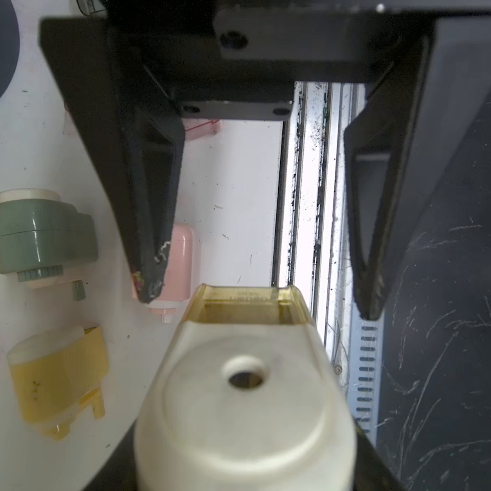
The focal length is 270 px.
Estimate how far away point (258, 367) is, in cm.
6.7
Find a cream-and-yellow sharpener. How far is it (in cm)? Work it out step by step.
Position in the image: (59, 365)
Endpoints: (51, 331), (72, 422)
Apparent size = √((72 − 51)² + (422 − 331)²) = 93 px
Actual size ≈ 7.8 cm
Distance from the camera = focal length × actual size ÷ apparent size = 270 × 7.8 ÷ 93 = 22.6 cm
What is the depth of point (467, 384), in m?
0.320
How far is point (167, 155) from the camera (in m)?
0.103
